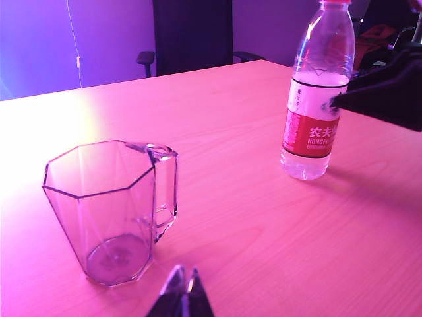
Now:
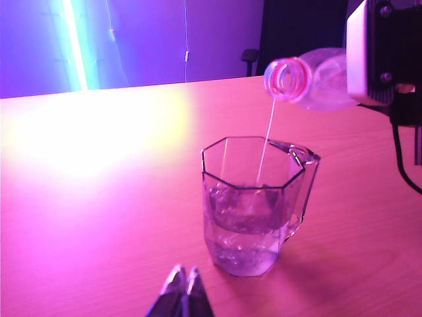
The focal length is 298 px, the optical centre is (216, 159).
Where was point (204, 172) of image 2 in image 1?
[46, 187]
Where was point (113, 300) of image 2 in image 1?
out of view
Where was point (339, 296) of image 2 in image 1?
[210, 279]
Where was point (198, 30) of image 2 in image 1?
[87, 33]
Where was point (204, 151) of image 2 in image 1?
[50, 164]
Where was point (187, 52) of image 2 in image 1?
[78, 58]
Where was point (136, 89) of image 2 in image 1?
[5, 103]
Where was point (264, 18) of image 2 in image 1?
[155, 19]
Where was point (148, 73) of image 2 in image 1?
[35, 83]
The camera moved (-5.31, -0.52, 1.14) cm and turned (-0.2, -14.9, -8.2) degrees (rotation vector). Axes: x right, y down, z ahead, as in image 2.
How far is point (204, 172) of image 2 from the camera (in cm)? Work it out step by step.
Match in image 1: (46, 187)
Lens distortion: small
Without the rotation = (46, 187) rotated by (0.2, 14.9, 8.2) degrees = (135, 166)
Disparity in x = 135 − 204 = -69 px
Pixels from centre = 135 − 216 = -81 px
Depth = (focal length × move right − pixels from centre × move ahead) ÷ disparity = (298 × (-5.31) − (-81) × 1.14) ÷ (-69) = (-1582.38 − (-92.34)) ÷ (-69) = -1490.04 ÷ (-69) = 21.6 cm
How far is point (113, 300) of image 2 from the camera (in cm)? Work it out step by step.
Match in image 1: out of view, so can't triangulate
Depth ≈ 24.3 cm
